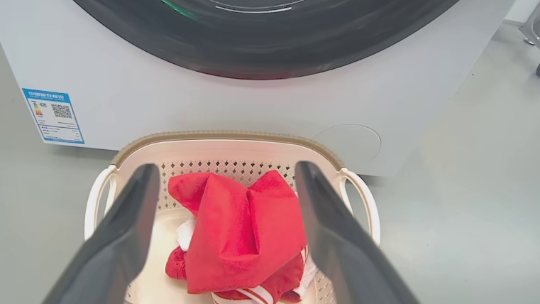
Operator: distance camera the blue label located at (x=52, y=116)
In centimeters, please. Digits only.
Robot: 45.4
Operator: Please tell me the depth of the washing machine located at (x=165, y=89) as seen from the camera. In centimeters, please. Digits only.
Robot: 42.9
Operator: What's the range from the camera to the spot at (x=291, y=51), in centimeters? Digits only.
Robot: 36.2
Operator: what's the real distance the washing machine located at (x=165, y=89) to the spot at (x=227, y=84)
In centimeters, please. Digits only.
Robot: 8.0
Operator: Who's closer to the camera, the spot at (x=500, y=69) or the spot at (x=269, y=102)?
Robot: spot at (x=269, y=102)
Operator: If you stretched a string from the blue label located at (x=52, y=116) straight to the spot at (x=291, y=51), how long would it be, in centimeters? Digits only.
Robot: 34.7
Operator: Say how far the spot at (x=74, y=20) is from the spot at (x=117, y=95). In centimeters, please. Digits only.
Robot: 11.1
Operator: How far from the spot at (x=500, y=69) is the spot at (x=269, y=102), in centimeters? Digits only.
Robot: 90.4
